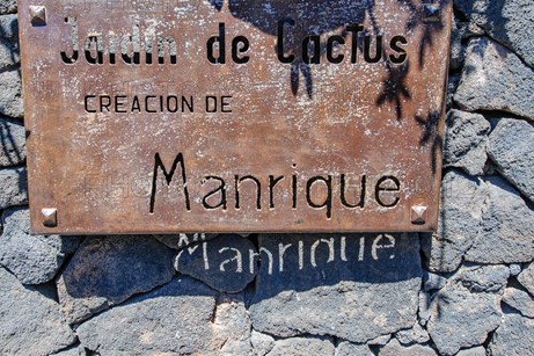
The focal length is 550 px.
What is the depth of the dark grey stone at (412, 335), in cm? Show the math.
Edge pixels: (400, 342), (426, 329)
Real span ≈ 9.8 cm
Span in the image = √((426 - 400)² + (342 - 329)²) = 29 px
Distance = focal length · real span / span in the image = 550 · 9.8 / 29 = 185.9 cm
